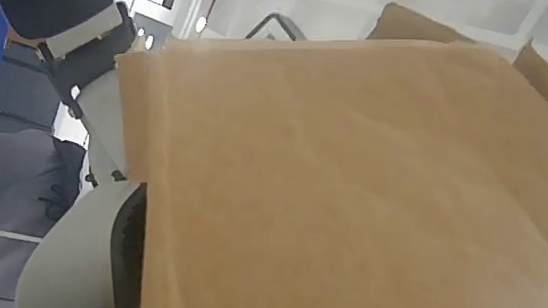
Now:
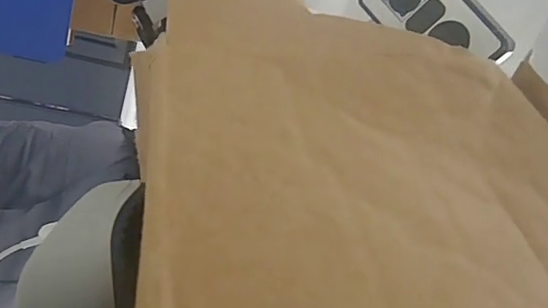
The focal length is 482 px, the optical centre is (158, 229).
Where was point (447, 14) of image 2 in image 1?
hidden
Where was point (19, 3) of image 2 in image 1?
out of view
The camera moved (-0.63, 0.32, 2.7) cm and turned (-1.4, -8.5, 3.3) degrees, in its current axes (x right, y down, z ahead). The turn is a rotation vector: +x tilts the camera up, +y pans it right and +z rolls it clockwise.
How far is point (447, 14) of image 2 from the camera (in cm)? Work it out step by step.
In image 1: hidden, so can't triangulate
Estimated depth ~ 20.8 cm
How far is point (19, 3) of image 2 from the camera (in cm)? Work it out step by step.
In image 1: out of view, so can't triangulate
Estimated depth ~ 48.0 cm
